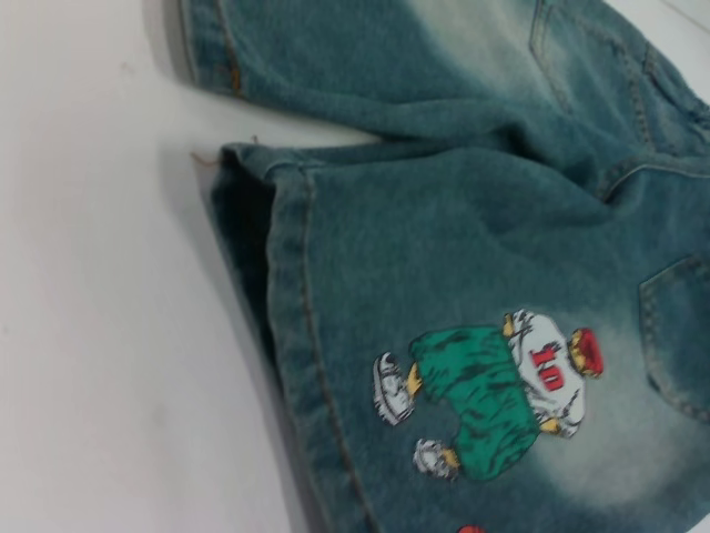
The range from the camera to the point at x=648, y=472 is 11.6 in.
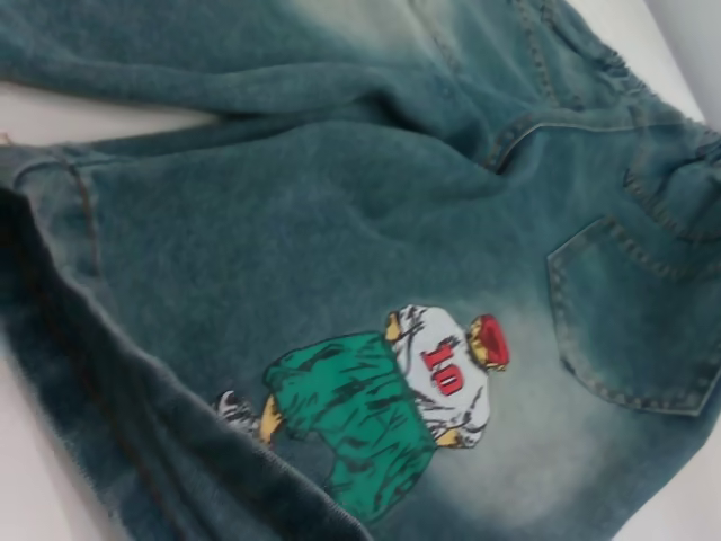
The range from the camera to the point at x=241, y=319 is 7.5 in.
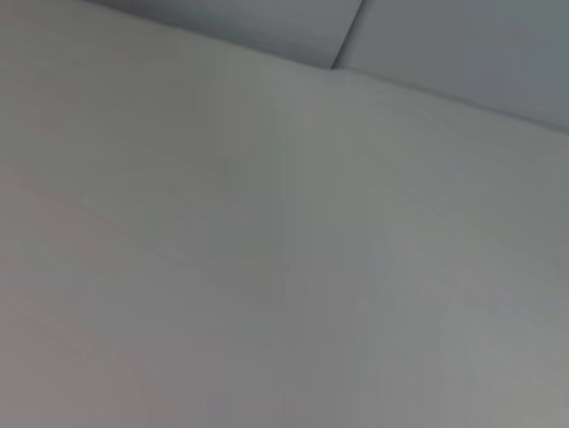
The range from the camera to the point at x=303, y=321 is 17.3 in.
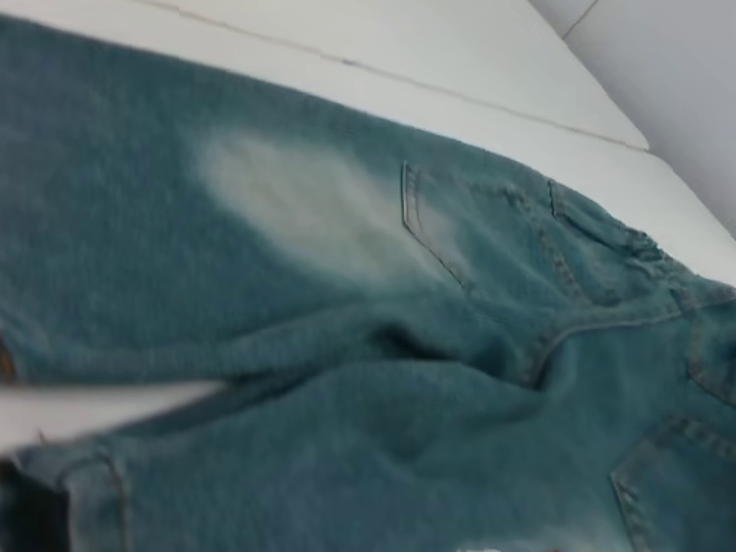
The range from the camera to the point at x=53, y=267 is 10.4 in.
